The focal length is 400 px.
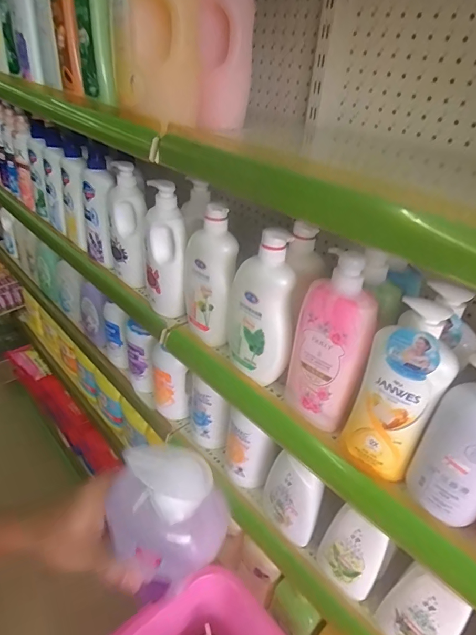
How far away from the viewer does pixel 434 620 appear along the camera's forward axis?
1.662 feet

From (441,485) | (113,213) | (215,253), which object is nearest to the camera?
(441,485)

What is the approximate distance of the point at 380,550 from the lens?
552 mm

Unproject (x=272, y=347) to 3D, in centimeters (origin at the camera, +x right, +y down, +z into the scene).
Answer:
(4.7, 4.1, 55.3)

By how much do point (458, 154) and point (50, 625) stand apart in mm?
1241

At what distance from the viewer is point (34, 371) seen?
5.365 feet

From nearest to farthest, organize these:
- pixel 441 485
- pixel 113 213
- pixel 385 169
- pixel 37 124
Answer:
pixel 441 485, pixel 385 169, pixel 113 213, pixel 37 124

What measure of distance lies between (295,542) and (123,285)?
0.555 metres

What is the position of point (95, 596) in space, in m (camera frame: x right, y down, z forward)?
(-0.332, 0.653, 0.941)

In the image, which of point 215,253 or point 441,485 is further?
point 215,253

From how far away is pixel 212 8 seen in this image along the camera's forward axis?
1.720 feet

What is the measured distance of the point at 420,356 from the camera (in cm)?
39.0

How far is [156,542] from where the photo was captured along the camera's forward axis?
0.291 metres

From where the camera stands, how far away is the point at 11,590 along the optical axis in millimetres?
919

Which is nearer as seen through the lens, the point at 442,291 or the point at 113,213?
the point at 442,291

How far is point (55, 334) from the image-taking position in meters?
1.404

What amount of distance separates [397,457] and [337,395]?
95mm

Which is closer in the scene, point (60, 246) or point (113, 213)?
point (113, 213)

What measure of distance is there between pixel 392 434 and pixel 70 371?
1169 millimetres

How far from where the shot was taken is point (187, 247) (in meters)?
0.618

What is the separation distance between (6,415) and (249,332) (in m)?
1.496

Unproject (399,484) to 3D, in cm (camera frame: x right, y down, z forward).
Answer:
(19.1, 19.8, 47.6)

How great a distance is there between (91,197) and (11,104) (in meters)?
0.354
